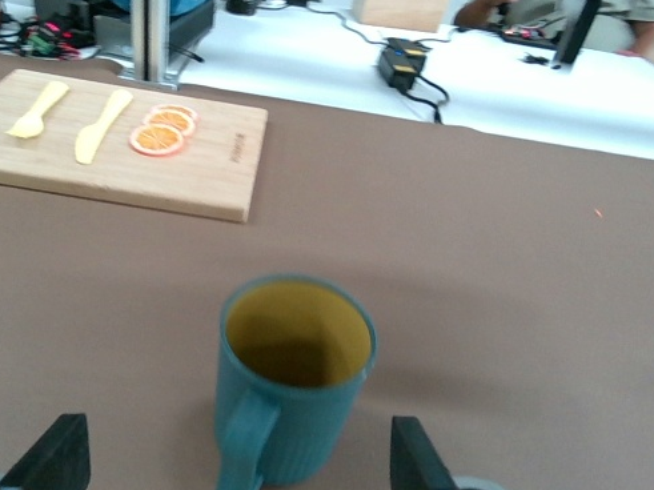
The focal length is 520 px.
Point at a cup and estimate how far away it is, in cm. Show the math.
Pixel: (299, 341)
Opposite edges: (289, 484), (301, 275)
Size in pixels = √((301 - 289)² + (484 - 275)²) = 209 px
Real size ≈ 11.8 cm
Distance = focal length · real size / size in pixels = 520 · 11.8 / 209 = 29.4 cm
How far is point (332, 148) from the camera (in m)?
0.642
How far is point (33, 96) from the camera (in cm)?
60.8
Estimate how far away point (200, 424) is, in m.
0.320
